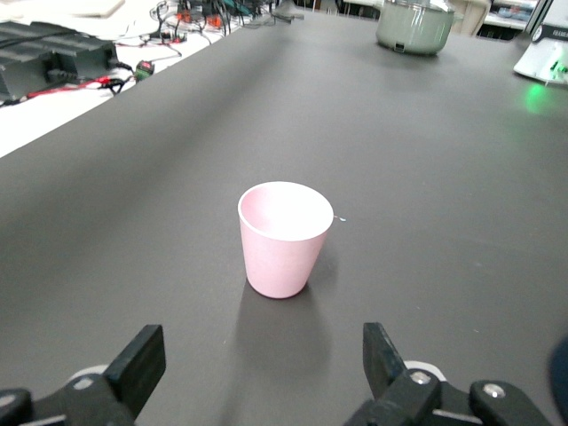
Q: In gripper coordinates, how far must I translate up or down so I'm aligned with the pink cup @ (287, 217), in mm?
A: up: 48
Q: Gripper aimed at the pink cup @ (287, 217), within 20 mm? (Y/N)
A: N
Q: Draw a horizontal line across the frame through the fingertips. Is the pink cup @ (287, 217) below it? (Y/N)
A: N
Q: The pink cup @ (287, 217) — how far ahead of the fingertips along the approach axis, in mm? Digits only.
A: 156
